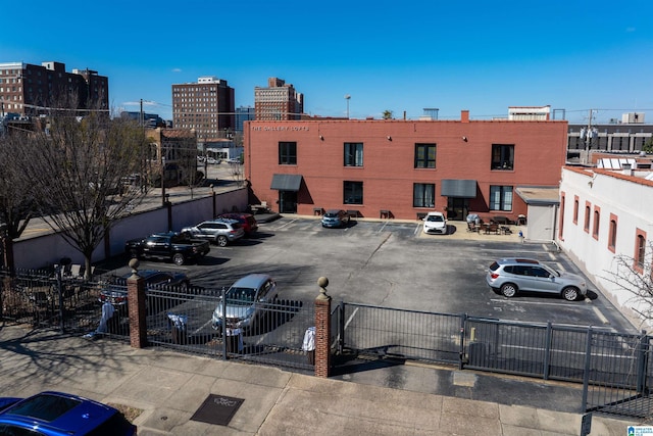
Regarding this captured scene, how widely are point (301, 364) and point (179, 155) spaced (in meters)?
60.7

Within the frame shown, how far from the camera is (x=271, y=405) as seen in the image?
11852 mm

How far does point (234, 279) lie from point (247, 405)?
1255 cm

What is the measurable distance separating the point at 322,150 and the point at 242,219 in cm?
1355

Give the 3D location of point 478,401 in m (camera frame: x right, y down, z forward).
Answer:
(3.66, 4.44, 11.98)

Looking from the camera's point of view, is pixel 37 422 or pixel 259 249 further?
pixel 259 249

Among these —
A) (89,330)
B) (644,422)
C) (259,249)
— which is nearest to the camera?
(644,422)

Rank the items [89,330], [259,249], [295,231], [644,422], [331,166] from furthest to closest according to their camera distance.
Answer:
1. [331,166]
2. [295,231]
3. [259,249]
4. [89,330]
5. [644,422]

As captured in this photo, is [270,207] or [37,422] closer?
[37,422]

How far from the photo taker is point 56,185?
19812 millimetres

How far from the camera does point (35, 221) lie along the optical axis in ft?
135

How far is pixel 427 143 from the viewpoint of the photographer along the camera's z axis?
1699 inches

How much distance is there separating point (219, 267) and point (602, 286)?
18.7 m

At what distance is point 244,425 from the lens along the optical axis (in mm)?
11094

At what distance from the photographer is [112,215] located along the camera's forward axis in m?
23.3

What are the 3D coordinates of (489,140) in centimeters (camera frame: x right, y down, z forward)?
(1369, -652, 4166)

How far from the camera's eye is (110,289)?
16.1 meters

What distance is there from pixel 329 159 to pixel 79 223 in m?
27.5

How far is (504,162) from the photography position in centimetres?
4181

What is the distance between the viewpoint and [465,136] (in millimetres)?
42031

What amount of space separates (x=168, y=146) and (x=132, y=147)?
147ft

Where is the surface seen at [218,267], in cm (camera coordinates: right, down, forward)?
(-582, 265, 2680)

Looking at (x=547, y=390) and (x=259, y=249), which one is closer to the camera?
(x=547, y=390)
